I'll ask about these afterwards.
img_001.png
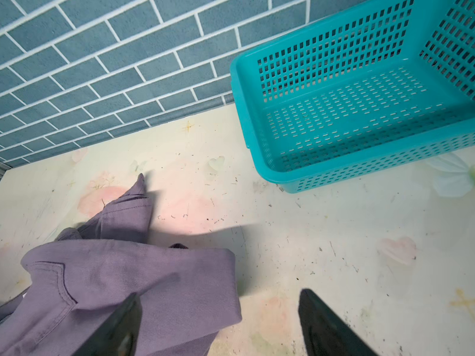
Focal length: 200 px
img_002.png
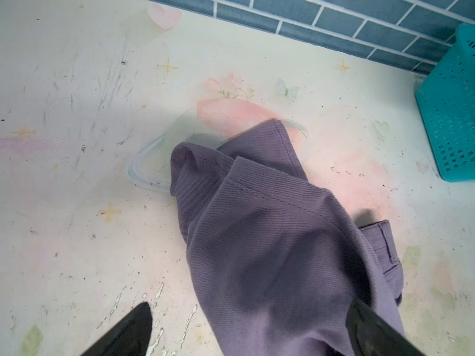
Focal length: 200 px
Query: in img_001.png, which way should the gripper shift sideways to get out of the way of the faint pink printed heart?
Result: left
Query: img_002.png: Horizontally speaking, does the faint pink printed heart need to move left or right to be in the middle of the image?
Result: right
